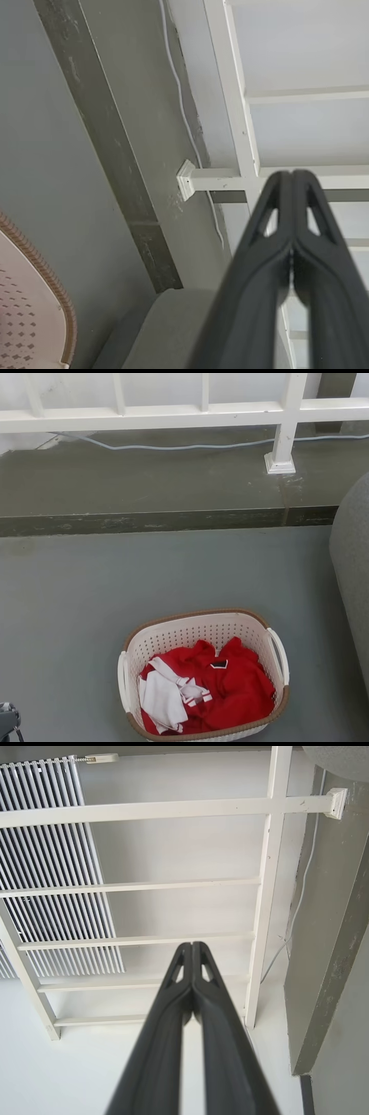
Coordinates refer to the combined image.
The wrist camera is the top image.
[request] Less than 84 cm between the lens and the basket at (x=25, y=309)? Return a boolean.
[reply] True
